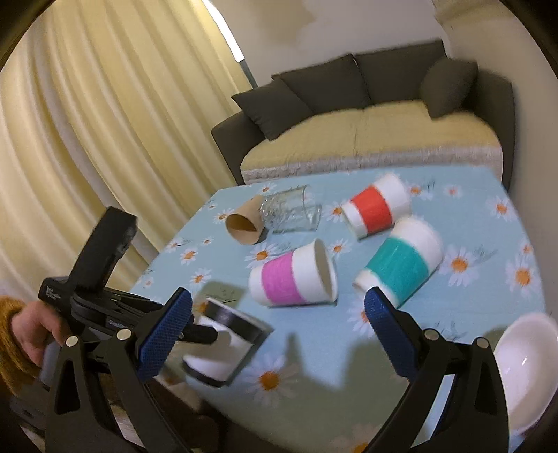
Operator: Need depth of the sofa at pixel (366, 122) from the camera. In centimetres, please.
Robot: 76.1 centimeters.
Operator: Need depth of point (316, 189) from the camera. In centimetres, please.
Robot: 45.3 centimeters.
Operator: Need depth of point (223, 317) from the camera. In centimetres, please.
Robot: 20.8 centimeters.
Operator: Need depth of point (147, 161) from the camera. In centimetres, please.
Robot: 83.8 centimeters.
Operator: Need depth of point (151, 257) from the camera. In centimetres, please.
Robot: 86.4 centimeters.
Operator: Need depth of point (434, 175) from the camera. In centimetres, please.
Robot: 32.5 centimeters.
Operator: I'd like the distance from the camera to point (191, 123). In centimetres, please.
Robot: 104.9 centimeters.
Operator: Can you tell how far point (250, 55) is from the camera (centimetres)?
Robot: 116.0 centimeters.
